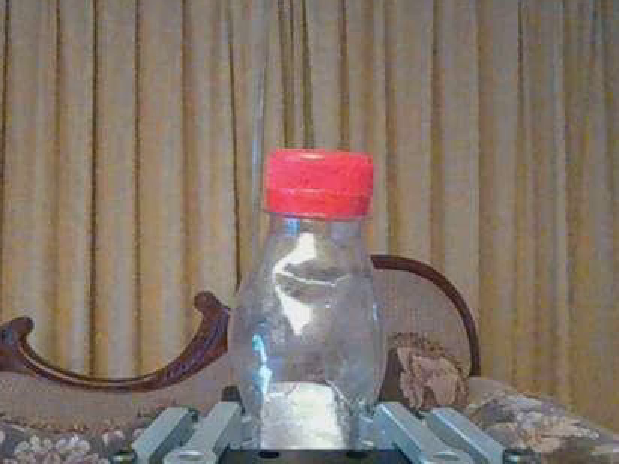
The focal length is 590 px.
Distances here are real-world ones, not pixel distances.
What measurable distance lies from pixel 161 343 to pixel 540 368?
4.904ft

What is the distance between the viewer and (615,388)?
2.359 meters

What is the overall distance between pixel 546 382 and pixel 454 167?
0.919 metres

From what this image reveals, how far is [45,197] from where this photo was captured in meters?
2.208

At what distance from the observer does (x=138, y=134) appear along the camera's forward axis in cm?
226.2

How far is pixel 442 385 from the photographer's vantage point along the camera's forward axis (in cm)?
147.1

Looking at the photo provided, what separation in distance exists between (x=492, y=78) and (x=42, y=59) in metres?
1.770

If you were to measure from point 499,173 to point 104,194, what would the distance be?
1.551m

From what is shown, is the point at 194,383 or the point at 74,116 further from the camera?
the point at 74,116

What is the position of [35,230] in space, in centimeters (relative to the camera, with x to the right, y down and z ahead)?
(-105.5, -0.6, 219.2)

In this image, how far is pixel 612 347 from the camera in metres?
2.371

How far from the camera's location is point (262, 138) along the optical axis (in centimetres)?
229.0

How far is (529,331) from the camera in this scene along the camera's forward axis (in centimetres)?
237.2

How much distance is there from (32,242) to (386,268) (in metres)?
1.365

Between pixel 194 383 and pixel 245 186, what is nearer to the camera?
pixel 194 383

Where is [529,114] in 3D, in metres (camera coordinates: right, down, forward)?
(0.871, -0.463, 2.419)

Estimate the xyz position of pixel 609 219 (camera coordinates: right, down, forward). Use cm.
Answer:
(118.7, -4.5, 241.1)

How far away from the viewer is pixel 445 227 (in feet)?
7.751

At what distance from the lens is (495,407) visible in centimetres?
139.6

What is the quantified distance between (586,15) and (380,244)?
1.242 m

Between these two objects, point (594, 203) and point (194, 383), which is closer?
point (194, 383)
